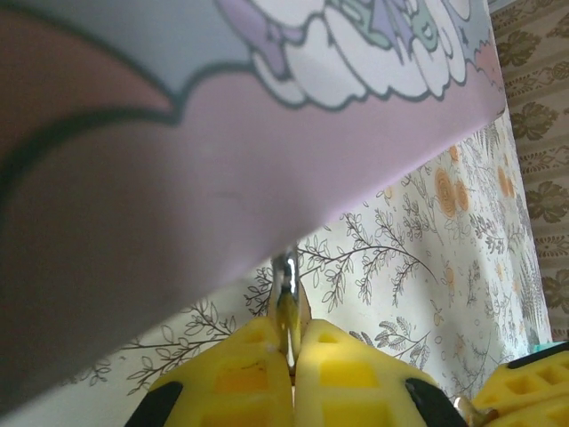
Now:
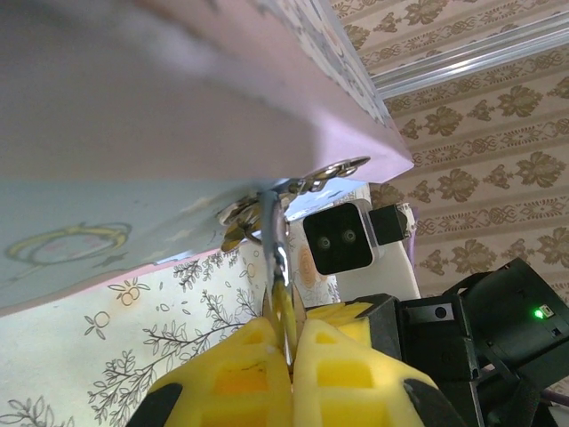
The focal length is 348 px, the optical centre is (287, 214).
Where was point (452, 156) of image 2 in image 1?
out of view
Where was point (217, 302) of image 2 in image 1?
[356, 221]
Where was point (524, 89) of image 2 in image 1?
out of view
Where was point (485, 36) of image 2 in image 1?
out of view
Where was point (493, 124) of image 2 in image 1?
out of view
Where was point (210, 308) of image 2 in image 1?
[349, 226]
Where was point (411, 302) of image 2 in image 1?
out of view
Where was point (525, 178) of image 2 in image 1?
out of view
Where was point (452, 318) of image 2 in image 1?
out of view
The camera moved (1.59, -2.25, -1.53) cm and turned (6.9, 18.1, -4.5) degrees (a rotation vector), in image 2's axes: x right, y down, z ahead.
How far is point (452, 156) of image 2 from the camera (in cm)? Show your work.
In image 1: out of view, so can't triangulate
Estimated depth ≈ 67.6 cm
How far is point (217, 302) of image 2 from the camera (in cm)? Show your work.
In image 1: (356, 221)
Lens distortion: small
With the camera's turn undone = (356, 221) rotated by (-6.9, -18.1, 4.5) degrees = (243, 264)
Disparity in y = 264 - 302 = -38 px
Pixels from centre = 264 - 214 = 50 px
Depth = (focal length · move down - pixels from centre · move ahead) / disparity = (348 · (-2.25) - 50 · (-1.53)) / (-38) = (-783 - (-76.5)) / (-38) = -706.5 / (-38) = 18.6 cm
